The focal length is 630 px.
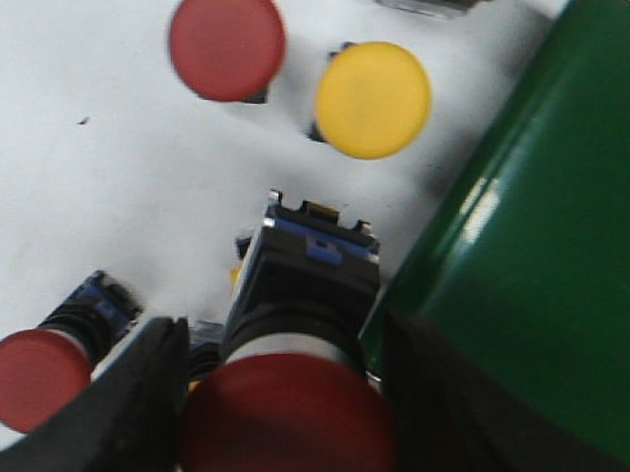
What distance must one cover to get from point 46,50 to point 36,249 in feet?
0.29

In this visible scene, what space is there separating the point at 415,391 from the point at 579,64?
0.15m

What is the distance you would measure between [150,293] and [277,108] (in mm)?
103

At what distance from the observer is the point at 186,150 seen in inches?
10.97

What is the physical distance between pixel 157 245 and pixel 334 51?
118 mm

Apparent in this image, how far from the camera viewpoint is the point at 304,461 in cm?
10.7

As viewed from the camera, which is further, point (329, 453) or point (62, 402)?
point (62, 402)

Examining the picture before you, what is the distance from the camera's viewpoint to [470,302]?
228 mm

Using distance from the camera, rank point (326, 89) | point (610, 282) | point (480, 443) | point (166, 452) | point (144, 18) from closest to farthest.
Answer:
1. point (480, 443)
2. point (166, 452)
3. point (326, 89)
4. point (610, 282)
5. point (144, 18)

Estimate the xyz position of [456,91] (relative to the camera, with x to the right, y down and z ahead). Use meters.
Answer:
(0.062, -0.064, 0.281)

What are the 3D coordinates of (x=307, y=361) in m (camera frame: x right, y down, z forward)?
(-0.001, 0.021, 0.107)

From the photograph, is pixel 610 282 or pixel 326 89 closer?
pixel 326 89

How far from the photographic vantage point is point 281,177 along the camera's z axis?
283mm

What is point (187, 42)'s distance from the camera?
198 mm

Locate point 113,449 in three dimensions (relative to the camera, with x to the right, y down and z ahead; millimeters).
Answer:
(-24, 25, 75)

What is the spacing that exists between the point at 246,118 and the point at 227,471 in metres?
0.19

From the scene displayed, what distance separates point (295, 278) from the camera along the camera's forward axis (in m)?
0.14

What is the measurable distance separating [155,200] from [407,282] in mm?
123

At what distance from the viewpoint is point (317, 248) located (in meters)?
0.14

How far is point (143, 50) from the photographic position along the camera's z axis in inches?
10.61

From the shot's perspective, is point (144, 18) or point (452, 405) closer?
point (452, 405)

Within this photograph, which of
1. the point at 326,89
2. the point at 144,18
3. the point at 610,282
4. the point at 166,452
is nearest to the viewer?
the point at 166,452

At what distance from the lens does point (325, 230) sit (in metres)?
0.15
